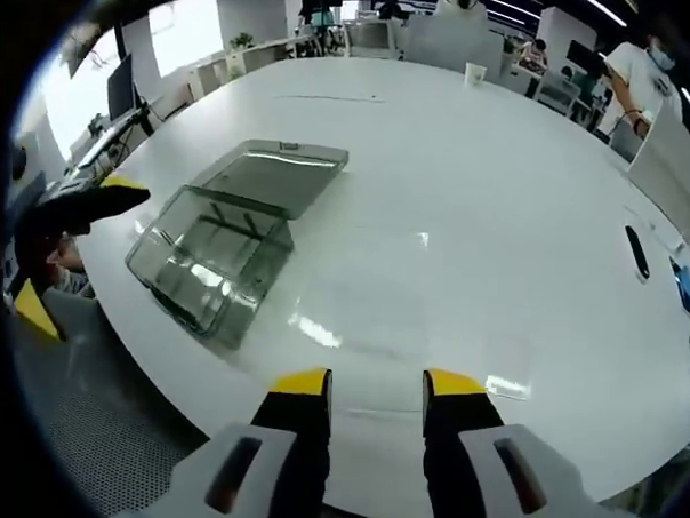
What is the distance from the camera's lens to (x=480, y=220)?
0.229 meters

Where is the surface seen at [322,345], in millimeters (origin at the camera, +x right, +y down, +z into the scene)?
(-18, 65, 172)

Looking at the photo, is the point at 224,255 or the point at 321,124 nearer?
the point at 224,255

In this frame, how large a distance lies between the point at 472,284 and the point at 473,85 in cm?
76.3

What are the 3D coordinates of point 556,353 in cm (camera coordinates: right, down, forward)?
(18.7, 8.6, 14.0)

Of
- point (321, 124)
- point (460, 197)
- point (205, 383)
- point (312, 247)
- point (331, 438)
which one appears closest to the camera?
point (331, 438)

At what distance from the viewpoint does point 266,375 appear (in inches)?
6.35

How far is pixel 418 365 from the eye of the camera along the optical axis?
157 millimetres

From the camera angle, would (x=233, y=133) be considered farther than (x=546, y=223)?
Yes

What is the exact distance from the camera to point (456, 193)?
25.3 cm

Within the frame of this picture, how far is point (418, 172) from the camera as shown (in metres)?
0.278

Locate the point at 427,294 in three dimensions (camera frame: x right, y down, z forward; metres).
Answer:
(0.068, 0.029, 0.188)

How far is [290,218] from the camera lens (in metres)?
0.198

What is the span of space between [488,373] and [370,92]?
1.915ft

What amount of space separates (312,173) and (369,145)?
114 millimetres

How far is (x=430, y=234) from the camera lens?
0.729 ft

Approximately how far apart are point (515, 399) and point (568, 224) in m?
0.254

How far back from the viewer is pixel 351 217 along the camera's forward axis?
0.240 metres

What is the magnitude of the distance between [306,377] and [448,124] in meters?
0.452

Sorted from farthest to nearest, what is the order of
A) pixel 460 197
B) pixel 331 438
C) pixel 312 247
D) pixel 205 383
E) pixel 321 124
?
pixel 321 124, pixel 460 197, pixel 312 247, pixel 205 383, pixel 331 438

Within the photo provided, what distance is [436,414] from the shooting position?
66 mm

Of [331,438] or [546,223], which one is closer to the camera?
[331,438]

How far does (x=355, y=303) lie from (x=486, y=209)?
184 millimetres
